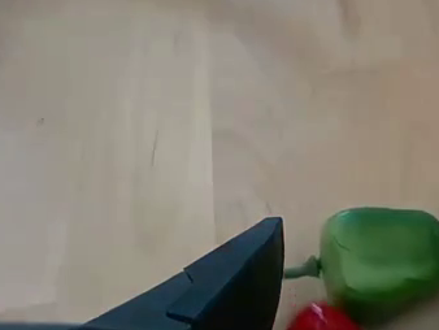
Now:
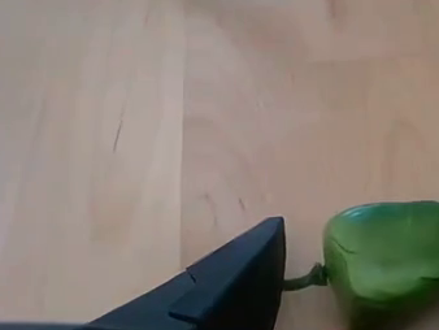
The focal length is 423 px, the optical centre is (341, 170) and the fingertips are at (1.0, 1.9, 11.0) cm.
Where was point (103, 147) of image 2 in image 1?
[142, 162]
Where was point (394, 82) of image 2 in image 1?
[407, 88]
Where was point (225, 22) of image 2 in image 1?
[246, 37]
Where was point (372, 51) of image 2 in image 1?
[386, 58]
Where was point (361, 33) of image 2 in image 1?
[376, 40]
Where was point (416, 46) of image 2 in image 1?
[428, 50]
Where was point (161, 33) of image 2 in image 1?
[190, 51]
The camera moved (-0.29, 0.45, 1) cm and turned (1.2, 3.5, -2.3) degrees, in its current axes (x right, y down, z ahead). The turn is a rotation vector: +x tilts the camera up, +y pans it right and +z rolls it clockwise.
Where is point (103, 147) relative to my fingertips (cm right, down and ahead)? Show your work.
Same point in image 1: (142, 162)
Lens distortion: small
Without the rotation = (142, 162) rotated by (-1.2, -3.5, 2.3) degrees = (110, 162)
Shift in y = 162 - 147 = 15 px
Pixels from centre = 162 - 170 = -8 px
Depth = (focal length · move down - pixels from centre · move ahead) / shift = (423 · 0.45 - (-8) · 1) / 15 = (190.35 - (-8)) / 15 = 198.35 / 15 = 13.2 cm
Right of the camera = (x - centre x) · depth / focal length = (103 - 341) · 13.2 / 423 = -7.4 cm
Down from the camera = (y - centre y) · depth / focal length = (147 - 170) · 13.2 / 423 = -0.7 cm
From the fingertips = (right, down, depth) - fingertips = (-7.4, -0.7, 13.2) - (1.0, 1.9, 11.0) = (-8.4, -2.6, 2.2) cm
Would the fingertips close on that exact spot? no
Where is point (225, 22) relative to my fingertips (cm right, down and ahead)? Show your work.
Same point in image 1: (246, 37)
Lens distortion: small
Without the rotation = (246, 37) rotated by (-1.2, -3.5, 2.3) degrees = (224, 40)
Shift in y = 40 - 22 = 18 px
Pixels from centre = 40 - 170 = -130 px
Depth = (focal length · move down - pixels from centre · move ahead) / shift = (423 · 0.45 - (-130) · 1) / 18 = (190.35 - (-130)) / 18 = 320.35 / 18 = 17.8 cm
Right of the camera = (x - centre x) · depth / focal length = (225 - 341) · 17.8 / 423 = -4.9 cm
Down from the camera = (y - centre y) · depth / focal length = (22 - 170) · 17.8 / 423 = -6.2 cm
From the fingertips = (right, down, depth) - fingertips = (-4.9, -6.2, 17.8) - (1.0, 1.9, 11.0) = (-5.9, -8.1, 6.8) cm
Would the fingertips close on that exact spot? no
